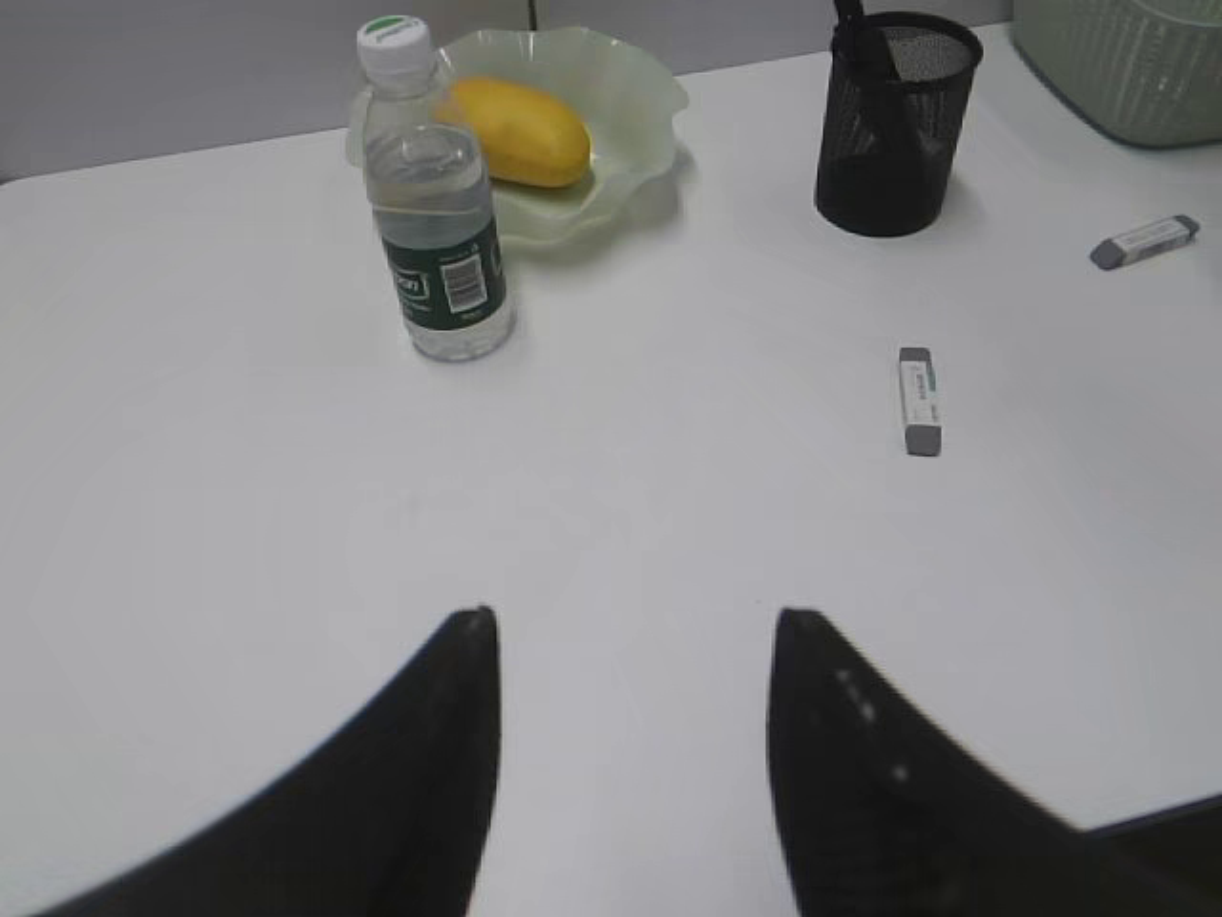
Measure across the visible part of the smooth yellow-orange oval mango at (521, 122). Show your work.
Actual span ≈ 5.8 cm
Edge pixels: (509, 180), (528, 89)
Span in pixels = √((528 − 509)² + (180 − 89)²) = 93 px
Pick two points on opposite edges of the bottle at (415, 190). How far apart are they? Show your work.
Actual span ≈ 5.5 cm
Edge pixels: (370, 199), (488, 176)
Span in pixels = √((488 − 370)² + (199 − 176)²) = 120 px
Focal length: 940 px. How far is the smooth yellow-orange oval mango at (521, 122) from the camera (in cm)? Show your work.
Distance = focal length × actual span / span in pixels = 940 × 5.8 / 93 = 58.6 cm
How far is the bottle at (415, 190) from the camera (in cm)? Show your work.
Distance = focal length × actual span / span in pixels = 940 × 5.5 / 120 = 43.1 cm
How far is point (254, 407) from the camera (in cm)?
49.4
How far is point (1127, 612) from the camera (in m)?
0.391
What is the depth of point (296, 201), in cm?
62.2
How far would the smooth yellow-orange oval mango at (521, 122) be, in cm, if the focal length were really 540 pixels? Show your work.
Distance = focal length × actual span / span in pixels = 540 × 5.8 / 93 = 33.7 cm
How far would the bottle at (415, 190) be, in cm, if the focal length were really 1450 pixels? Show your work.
Distance = focal length × actual span / span in pixels = 1450 × 5.5 / 120 = 66.5 cm
